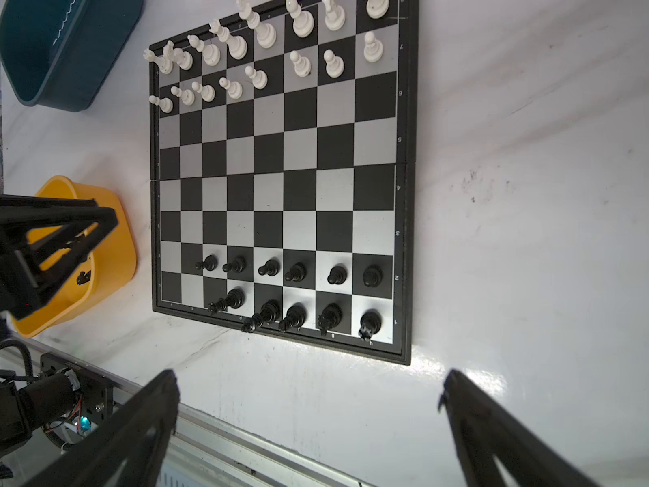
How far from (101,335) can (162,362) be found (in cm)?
14.0

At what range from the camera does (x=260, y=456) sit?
1.077 ft

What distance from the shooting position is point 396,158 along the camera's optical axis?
0.752ft

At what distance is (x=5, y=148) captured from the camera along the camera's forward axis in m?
0.509

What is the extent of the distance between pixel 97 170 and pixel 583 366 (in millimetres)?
610

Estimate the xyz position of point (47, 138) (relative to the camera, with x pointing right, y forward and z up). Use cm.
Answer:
(-49.9, 45.2, 17.6)

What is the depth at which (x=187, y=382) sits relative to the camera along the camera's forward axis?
36.3cm

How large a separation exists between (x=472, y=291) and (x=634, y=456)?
0.139m

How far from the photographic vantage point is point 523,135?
21.6 centimetres

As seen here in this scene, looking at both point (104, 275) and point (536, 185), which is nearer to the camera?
point (536, 185)

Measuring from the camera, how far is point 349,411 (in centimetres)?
28.3

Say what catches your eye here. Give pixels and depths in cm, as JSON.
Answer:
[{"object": "bare table", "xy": [519, 211], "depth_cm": 22.1}, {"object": "board", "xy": [299, 151], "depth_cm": 25.9}]

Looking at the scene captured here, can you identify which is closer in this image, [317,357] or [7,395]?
[317,357]

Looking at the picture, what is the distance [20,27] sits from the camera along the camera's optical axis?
0.378m

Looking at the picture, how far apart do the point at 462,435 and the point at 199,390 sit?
358 mm

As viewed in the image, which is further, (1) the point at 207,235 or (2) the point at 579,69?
(1) the point at 207,235

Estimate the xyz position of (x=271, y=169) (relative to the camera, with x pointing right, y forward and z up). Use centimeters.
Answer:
(-5.4, 27.1, 7.1)

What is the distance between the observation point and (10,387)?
0.378m
